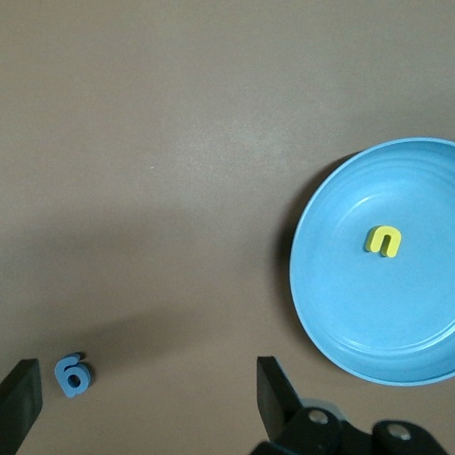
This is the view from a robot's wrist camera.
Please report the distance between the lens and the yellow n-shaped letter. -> From the lens, the yellow n-shaped letter is about 300 millimeters away.
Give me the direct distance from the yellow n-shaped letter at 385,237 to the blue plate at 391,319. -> Taking depth into account, the yellow n-shaped letter at 385,237 and the blue plate at 391,319 are 70 millimeters apart.
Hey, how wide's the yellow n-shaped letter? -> Edge to edge, the yellow n-shaped letter spans 25 millimeters.
